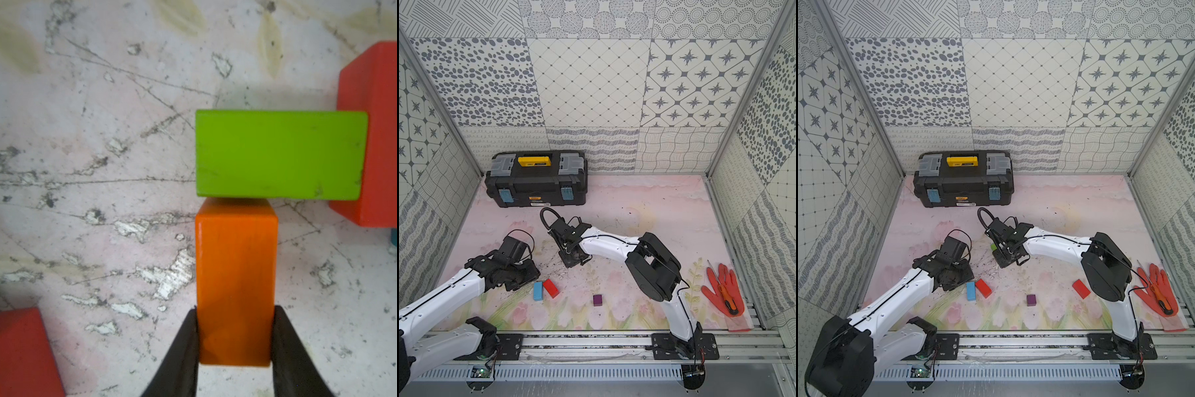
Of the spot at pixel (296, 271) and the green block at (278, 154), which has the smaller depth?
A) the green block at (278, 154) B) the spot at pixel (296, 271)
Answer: A) the green block at (278, 154)
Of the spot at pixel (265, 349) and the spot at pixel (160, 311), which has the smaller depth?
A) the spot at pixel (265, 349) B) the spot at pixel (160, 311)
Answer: A) the spot at pixel (265, 349)
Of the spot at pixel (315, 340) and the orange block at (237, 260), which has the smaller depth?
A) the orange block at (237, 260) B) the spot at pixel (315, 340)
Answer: A) the orange block at (237, 260)
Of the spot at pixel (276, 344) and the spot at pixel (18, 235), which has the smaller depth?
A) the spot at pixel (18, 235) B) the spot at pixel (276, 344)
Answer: B) the spot at pixel (276, 344)
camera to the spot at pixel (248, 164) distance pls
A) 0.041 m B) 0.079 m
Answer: B) 0.079 m
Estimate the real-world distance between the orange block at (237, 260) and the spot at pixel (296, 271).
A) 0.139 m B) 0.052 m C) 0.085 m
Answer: B) 0.052 m
